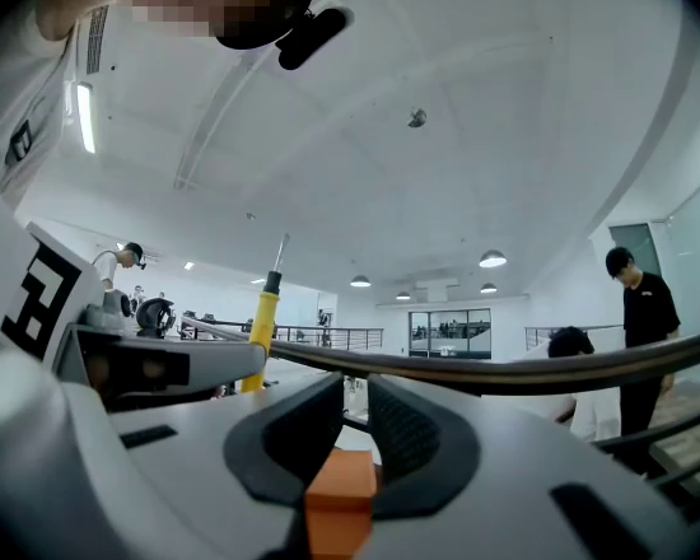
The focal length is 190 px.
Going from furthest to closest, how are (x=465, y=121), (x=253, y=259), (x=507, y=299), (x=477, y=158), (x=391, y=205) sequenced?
(x=507, y=299) > (x=253, y=259) > (x=391, y=205) > (x=477, y=158) > (x=465, y=121)

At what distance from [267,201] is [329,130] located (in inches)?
78.29

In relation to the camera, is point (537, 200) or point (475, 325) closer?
point (537, 200)

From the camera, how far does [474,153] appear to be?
212.1 centimetres

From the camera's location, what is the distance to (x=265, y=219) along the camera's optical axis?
407.3 cm

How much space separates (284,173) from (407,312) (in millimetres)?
5636

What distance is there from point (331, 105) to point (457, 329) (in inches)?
272.46

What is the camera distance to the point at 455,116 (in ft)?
5.60

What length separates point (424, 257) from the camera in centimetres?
520.6

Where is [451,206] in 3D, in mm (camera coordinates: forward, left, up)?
(3252, -1907, 1411)

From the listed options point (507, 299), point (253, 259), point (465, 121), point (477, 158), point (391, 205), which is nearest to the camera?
point (465, 121)

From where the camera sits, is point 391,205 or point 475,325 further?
point 475,325

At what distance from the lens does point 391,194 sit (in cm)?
321.0

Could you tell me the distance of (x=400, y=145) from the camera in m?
2.27

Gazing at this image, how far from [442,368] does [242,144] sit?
11.107 ft

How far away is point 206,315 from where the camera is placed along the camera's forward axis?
16.814ft

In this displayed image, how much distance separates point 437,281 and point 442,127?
15.333 feet

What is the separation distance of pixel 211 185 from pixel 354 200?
2692 millimetres

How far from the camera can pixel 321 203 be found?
3.60 m

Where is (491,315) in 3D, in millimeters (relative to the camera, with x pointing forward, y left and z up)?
(5640, -4924, -1220)

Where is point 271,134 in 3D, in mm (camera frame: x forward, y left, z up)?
(2185, 1089, 1970)

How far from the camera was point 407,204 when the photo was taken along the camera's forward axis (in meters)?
3.41
